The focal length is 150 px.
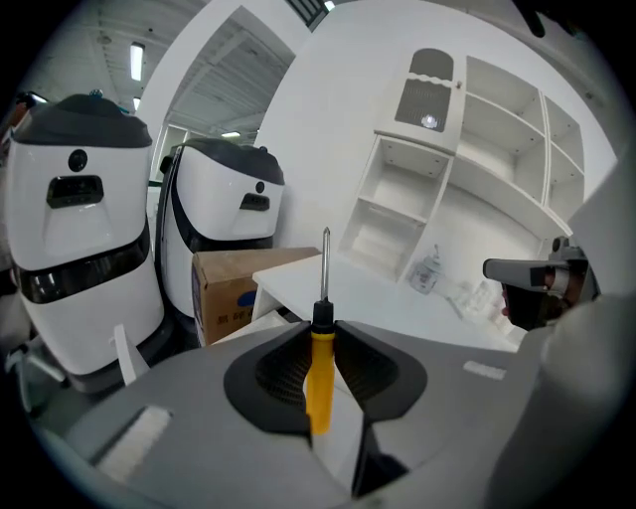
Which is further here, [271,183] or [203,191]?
[271,183]

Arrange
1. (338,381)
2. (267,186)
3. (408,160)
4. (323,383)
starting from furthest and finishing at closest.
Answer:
(267,186) > (408,160) > (338,381) > (323,383)

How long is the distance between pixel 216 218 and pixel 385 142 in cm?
69.4

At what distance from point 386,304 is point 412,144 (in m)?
0.527

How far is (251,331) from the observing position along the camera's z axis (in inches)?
11.65

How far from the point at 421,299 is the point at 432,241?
0.987 ft

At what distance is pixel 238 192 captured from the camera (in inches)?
20.50

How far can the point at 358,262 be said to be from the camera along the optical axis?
576mm

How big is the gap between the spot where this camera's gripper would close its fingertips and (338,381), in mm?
318

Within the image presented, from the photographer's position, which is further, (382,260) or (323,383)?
(382,260)

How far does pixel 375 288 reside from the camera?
1.409 ft

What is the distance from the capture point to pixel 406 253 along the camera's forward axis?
0.576 meters

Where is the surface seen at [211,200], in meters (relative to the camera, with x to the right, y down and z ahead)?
(-0.400, -0.189, 0.465)

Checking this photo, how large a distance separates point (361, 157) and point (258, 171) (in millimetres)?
521

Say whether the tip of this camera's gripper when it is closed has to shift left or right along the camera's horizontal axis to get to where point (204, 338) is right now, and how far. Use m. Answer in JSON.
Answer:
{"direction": "left", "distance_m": 0.402}

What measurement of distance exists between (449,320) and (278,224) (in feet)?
3.500

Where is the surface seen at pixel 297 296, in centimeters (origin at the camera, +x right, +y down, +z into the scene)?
(-4.2, 8.6, 27.7)

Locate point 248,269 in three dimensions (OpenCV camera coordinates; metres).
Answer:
(-0.217, 0.056, 0.432)

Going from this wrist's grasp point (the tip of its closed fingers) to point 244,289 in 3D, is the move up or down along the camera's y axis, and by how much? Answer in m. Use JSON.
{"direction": "down", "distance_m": 0.061}

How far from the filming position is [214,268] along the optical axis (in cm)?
36.5

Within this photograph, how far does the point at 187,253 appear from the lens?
481 mm

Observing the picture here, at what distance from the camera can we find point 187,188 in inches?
17.20

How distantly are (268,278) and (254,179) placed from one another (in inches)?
18.68

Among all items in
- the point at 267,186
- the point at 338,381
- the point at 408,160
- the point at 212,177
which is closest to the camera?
the point at 338,381

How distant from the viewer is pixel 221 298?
362mm

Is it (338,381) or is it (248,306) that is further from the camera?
(248,306)

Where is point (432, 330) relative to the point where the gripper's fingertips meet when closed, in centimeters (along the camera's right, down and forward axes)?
(29.2, 15.7, 20.6)
